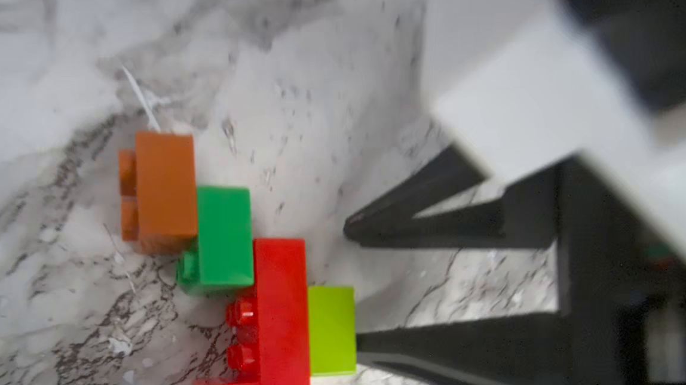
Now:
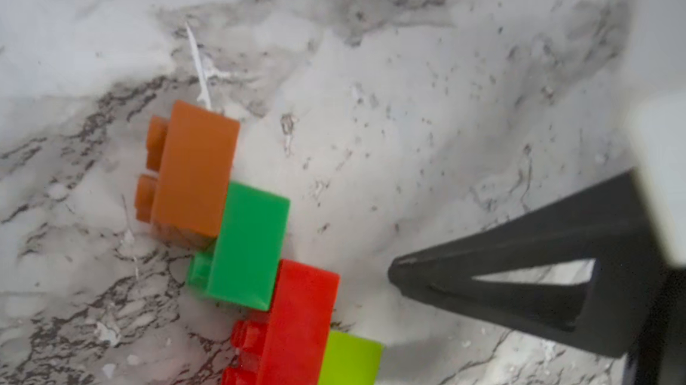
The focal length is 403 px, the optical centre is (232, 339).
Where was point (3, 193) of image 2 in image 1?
[2, 249]
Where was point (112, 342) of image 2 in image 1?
[126, 352]
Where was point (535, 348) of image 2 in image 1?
[480, 261]
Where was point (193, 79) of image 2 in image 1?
[140, 111]
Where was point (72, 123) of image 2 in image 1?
[47, 174]
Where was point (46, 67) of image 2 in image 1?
[14, 133]
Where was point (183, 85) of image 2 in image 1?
[133, 118]
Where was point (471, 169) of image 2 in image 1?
[389, 126]
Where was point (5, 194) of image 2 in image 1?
[4, 249]
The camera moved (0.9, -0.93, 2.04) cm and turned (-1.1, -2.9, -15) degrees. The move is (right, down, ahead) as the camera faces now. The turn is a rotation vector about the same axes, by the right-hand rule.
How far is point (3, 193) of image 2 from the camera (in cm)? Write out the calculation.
Same point in image 1: (2, 249)
Lens distortion: small, but non-square pixels can throw off triangulation
Depth by eye ≈ 13.1 cm
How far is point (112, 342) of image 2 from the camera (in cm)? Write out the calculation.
Same point in image 1: (126, 352)
Lens distortion: small
With the camera's turn undone = (126, 352) rotated by (1.1, 2.9, 15) degrees = (149, 319)
Parallax in x = 149 − 112 = 37 px
Pixels from centre = 149 − 232 = -83 px
Depth = (focal length × move right − pixels from centre × move ahead) / parallax = (403 × 0.9 − (-83) × 2.04) / 37 = (362.7 − (-169.32)) / 37 = 532.02 / 37 = 14.4 cm
